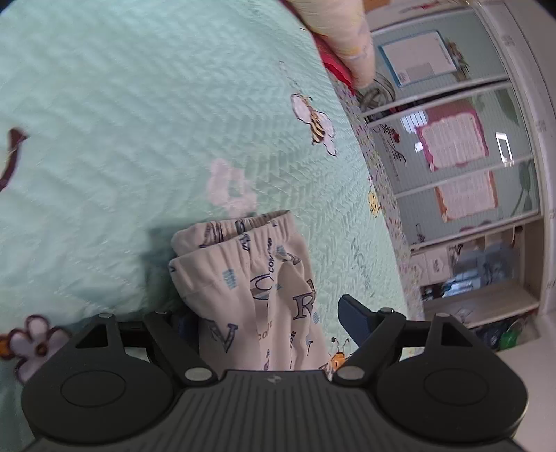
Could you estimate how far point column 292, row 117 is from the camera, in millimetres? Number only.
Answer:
351
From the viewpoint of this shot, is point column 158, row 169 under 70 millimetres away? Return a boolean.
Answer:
False
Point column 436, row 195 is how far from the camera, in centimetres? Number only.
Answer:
203.6
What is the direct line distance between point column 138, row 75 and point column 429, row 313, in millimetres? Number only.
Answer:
3575
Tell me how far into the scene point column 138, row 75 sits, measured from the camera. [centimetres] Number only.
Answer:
14.4
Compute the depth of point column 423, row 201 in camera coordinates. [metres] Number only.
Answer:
2.115
